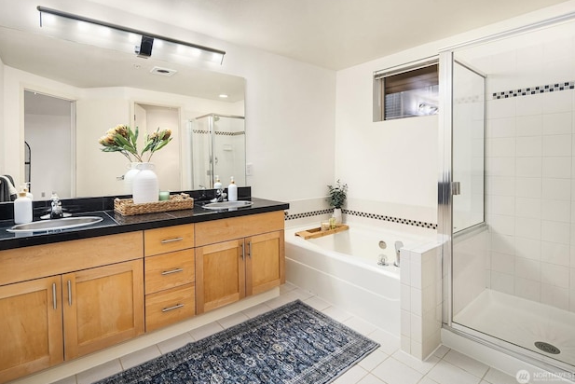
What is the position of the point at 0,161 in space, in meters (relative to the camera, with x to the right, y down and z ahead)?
(-1.71, -0.18, 1.78)

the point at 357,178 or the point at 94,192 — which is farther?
the point at 357,178

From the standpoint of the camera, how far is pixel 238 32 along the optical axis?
8.37ft

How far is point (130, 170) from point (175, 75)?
0.86 m

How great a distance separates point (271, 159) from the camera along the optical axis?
314 centimetres

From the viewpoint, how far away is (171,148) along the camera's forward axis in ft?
8.00

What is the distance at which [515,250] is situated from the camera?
2.35 m

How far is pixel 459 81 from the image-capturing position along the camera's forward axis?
2084 millimetres

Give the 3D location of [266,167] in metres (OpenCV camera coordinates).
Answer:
(-0.22, -0.25, 3.11)

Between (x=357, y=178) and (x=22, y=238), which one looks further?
(x=357, y=178)

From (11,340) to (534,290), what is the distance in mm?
3243

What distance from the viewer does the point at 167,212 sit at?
209 cm

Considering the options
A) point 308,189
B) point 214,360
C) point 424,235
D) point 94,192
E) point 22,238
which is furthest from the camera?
point 308,189

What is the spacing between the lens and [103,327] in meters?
1.63

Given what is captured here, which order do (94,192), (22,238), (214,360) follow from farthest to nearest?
1. (94,192)
2. (214,360)
3. (22,238)

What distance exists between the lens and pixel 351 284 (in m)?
2.32

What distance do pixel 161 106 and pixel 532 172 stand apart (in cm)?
288

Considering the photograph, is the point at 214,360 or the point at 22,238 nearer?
the point at 22,238

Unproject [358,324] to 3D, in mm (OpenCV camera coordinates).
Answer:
(515, 965, 2177)

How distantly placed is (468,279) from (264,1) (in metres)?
2.45

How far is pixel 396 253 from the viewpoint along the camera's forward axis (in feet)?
9.08

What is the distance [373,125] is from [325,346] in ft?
7.53

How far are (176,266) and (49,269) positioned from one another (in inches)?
25.1
